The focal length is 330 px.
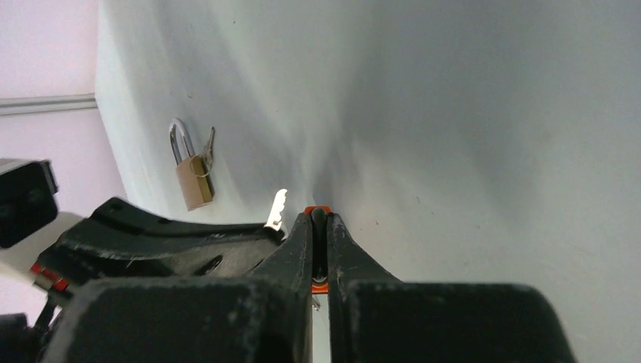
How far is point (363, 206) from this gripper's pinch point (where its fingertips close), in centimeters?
3.6

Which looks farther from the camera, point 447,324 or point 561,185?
point 561,185

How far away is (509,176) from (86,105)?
97.9cm

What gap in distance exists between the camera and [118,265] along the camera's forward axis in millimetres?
186

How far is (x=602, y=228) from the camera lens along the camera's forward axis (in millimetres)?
100

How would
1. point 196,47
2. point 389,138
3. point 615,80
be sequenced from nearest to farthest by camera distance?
point 615,80, point 389,138, point 196,47

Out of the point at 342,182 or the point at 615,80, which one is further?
the point at 342,182

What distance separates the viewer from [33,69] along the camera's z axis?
0.64 meters

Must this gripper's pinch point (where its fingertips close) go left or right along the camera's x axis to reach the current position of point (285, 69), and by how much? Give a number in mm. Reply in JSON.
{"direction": "left", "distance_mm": 23}

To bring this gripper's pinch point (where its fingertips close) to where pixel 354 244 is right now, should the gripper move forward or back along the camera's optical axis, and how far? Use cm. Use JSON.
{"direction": "back", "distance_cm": 4.5}

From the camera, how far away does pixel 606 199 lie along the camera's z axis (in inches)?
3.85

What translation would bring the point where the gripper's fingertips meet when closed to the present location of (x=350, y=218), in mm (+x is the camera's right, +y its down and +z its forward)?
(16, 4, 37)

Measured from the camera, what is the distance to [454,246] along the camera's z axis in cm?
14.1

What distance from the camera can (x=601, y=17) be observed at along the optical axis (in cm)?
8.9

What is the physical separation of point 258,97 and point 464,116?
14.9cm

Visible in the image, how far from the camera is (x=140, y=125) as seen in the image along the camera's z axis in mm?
501

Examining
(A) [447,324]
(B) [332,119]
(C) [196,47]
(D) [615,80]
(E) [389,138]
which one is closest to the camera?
(A) [447,324]

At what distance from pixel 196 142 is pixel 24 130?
27.14 inches

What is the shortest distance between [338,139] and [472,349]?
0.15 metres

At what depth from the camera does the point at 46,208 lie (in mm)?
201

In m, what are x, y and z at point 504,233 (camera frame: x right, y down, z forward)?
(0.069, 0.019, 0.123)

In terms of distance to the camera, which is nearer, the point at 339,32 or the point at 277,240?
the point at 339,32

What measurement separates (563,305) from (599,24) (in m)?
0.09

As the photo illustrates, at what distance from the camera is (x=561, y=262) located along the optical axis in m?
0.11

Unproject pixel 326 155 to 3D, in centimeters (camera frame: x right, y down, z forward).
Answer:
(0.2, -1.6, 19.0)

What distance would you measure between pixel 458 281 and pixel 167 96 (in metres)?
0.36

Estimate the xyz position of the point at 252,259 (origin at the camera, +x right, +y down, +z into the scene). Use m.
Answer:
(-0.043, 0.046, 0.196)
